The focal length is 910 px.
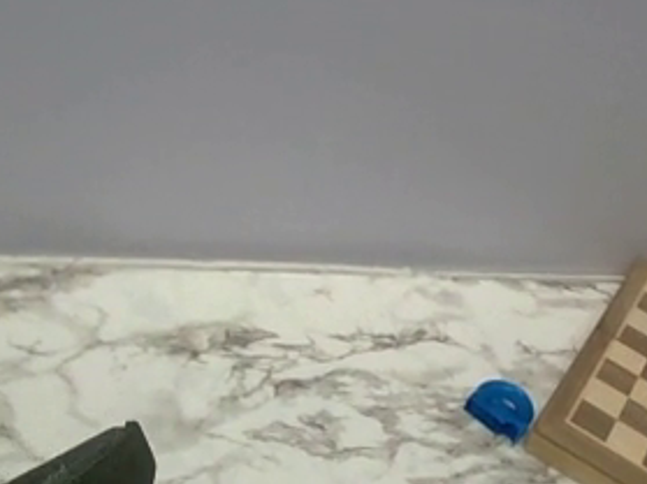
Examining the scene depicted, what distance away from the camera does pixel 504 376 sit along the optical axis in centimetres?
71.4

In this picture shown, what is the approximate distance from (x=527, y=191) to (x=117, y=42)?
351 mm

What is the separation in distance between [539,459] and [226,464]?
231 millimetres

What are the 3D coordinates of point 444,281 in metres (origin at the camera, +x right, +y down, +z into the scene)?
(0.106, 0.035, 0.791)

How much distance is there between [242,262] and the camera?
0.753m

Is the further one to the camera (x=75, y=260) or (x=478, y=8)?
(x=75, y=260)

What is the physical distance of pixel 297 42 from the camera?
2.107 feet

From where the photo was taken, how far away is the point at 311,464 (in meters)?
0.609

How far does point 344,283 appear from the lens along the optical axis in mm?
759

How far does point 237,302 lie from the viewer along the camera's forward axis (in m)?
0.717

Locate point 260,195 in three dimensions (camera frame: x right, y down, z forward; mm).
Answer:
(-46, -34, 721)

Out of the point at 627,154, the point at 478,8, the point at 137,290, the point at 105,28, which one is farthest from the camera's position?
the point at 627,154

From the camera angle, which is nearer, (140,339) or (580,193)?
(140,339)

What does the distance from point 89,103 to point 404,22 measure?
22.0 centimetres

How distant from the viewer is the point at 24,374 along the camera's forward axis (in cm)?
62.1

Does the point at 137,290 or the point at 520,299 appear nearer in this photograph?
the point at 137,290

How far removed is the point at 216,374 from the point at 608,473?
0.291m

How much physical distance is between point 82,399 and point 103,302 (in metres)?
0.094

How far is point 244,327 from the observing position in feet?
2.283

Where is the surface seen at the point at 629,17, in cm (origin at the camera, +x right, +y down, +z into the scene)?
(23.0, -16.9, 67.7)

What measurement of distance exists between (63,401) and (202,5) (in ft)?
0.890

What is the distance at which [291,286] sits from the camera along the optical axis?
74.6 centimetres

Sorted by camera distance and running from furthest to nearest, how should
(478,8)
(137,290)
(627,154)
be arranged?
(627,154) > (137,290) > (478,8)
